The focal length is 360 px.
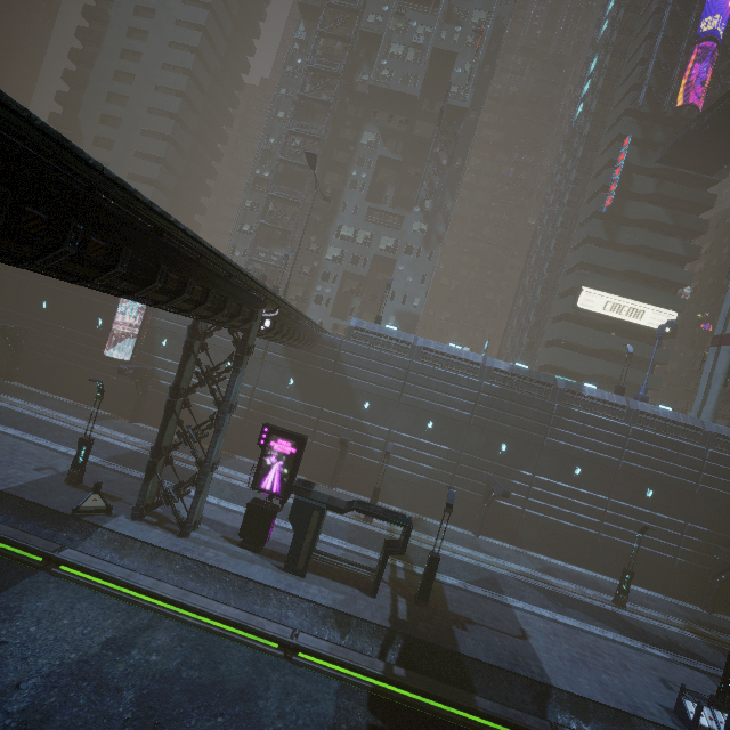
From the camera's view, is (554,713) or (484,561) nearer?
(554,713)

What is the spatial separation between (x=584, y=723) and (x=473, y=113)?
54525 millimetres

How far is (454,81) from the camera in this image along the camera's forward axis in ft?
138

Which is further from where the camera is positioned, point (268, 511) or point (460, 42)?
point (460, 42)

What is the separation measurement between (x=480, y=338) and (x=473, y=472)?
43090mm

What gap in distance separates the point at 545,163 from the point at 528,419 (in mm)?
60169

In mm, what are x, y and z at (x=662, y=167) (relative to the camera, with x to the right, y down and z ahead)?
(32995, -21976, 40531)

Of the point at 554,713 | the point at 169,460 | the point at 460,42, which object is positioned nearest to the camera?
the point at 554,713

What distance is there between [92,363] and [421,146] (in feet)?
143

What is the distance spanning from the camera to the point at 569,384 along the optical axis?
1182 inches

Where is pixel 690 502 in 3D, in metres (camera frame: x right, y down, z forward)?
(25.58, 10.80, 28.67)

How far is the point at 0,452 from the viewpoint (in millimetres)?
19938

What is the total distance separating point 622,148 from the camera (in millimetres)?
39969

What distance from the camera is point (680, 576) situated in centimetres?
2850

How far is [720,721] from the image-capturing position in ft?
49.1

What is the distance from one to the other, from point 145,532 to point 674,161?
2215 inches

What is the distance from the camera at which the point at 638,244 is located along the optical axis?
40.5 metres

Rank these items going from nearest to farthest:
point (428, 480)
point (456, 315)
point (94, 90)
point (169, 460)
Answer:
point (169, 460) < point (428, 480) < point (94, 90) < point (456, 315)

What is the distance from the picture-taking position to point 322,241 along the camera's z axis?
149 feet

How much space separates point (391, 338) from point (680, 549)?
2788 cm

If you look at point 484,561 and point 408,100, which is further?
point 408,100

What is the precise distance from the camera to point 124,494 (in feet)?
63.9

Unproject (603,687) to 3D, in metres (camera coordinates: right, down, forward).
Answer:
(10.30, 13.88, 15.73)
